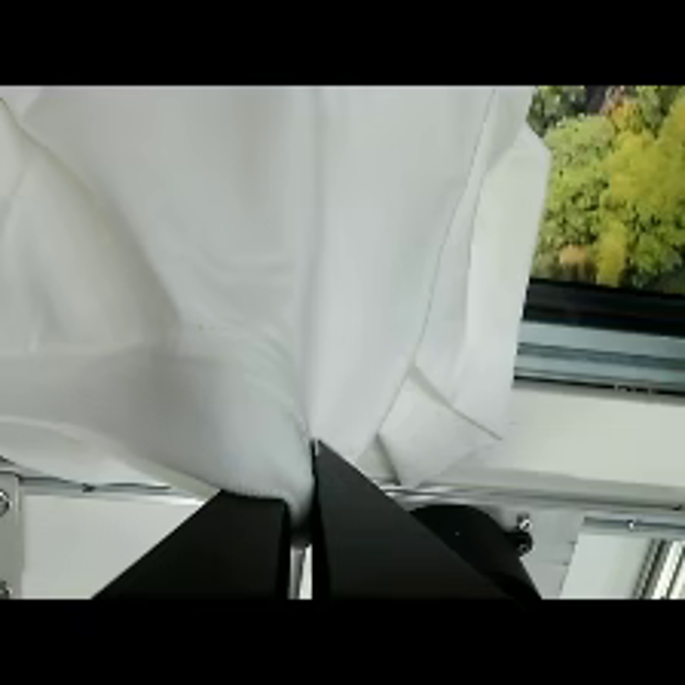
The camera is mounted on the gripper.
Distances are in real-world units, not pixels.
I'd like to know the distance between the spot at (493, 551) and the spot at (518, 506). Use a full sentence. The spot at (493, 551) and the spot at (518, 506) sit about 2.4 inches from each other.
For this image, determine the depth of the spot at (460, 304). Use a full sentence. In camera coordinates, the spot at (460, 304) has a depth of 16.8 inches.
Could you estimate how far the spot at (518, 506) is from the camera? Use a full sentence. The spot at (518, 506) has a depth from the camera of 18.9 inches.
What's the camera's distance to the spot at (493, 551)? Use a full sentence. From where the picture was taken, the spot at (493, 551) is about 16.9 inches away.
